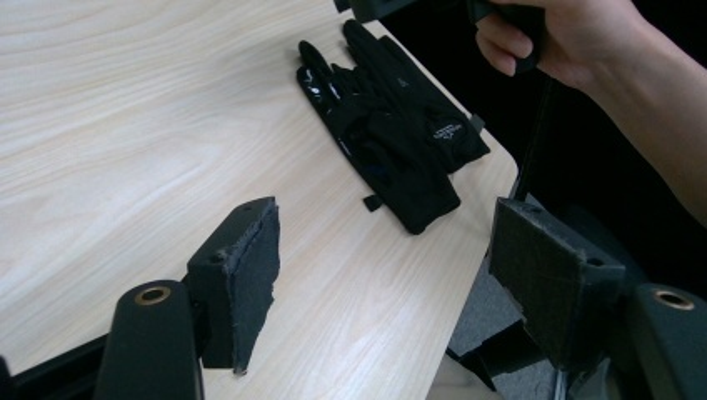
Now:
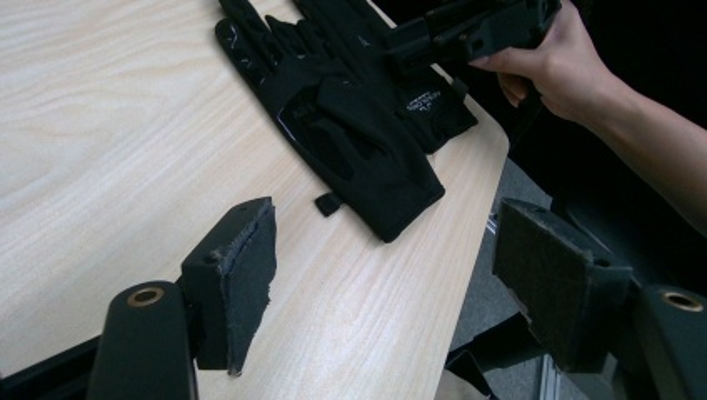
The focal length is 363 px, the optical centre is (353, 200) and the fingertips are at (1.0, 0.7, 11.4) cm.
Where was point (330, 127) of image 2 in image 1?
[376, 147]
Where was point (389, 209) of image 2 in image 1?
[417, 210]
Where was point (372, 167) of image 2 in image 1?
[405, 179]
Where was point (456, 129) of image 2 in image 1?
[472, 155]
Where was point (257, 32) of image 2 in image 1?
[326, 76]
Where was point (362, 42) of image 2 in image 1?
[401, 83]
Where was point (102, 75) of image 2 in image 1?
[226, 104]
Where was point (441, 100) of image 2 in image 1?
[461, 131]
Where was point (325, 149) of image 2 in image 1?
[372, 163]
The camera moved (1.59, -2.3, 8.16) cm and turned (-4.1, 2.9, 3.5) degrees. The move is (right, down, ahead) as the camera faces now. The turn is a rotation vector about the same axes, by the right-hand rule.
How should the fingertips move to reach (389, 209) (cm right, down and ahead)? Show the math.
In image 1: (417, 210)
Lens distortion: small
Without the rotation = (417, 210) rotated by (4.1, -2.9, -3.5) degrees = (398, 181)
Parallax in y = 181 − 209 = -28 px
Pixels from centre = 181 − 200 = -19 px
Depth = (focal length × move down − pixels from centre × move ahead) / parallax = (363 × (-2.3) − (-19) × 8.16) / (-28) = (-834.9 − (-155.04)) / (-28) = -679.86 / (-28) = 24.3 cm
Right of the camera = (x − centre x) × depth / focal length = (389 − 353) × 24.3 / 363 = 2.4 cm
Down from the camera = (y − centre y) × depth / focal length = (209 − 200) × 24.3 / 363 = 0.6 cm
From the fingertips = (right, down, depth) − fingertips = (2.4, 0.6, 24.3) − (1.0, 0.7, 11.4) = (1.4, -0.1, 12.9) cm
Is that point where the fingertips would close? no
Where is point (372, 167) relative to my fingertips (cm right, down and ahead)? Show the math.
In image 1: (405, 179)
Lens distortion: small
Without the rotation = (405, 179) rotated by (4.1, -2.9, -3.5) degrees = (384, 150)
Parallax in y = 150 − 167 = -17 px
Pixels from centre = 150 − 200 = -50 px
Depth = (focal length × move down − pixels from centre × move ahead) / parallax = (363 × (-2.3) − (-50) × 8.16) / (-17) = (-834.9 − (-408)) / (-17) = -426.9 / (-17) = 25.1 cm
Right of the camera = (x − centre x) × depth / focal length = (372 − 353) × 25.1 / 363 = 1.3 cm
Down from the camera = (y − centre y) × depth / focal length = (167 − 200) × 25.1 / 363 = -2.3 cm
From the fingertips = (right, down, depth) − fingertips = (1.3, -2.3, 25.1) − (1.0, 0.7, 11.4) = (0.3, -3.0, 13.7) cm
Is that point where the fingertips would close? no
